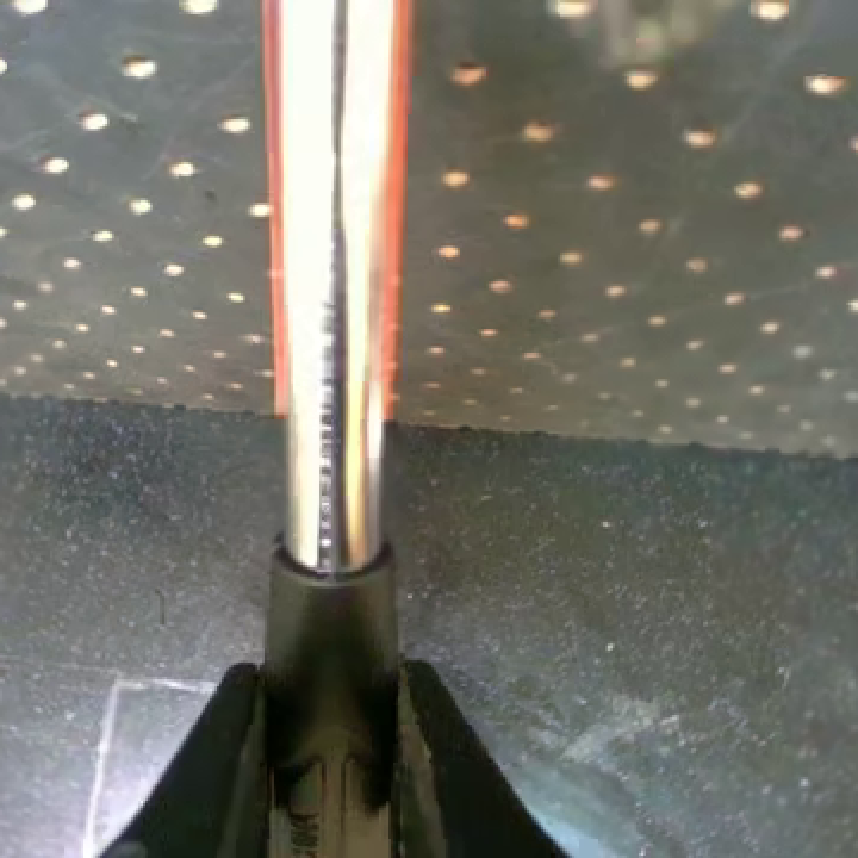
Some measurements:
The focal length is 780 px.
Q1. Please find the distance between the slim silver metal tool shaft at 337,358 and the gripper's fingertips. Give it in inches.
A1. 1.8

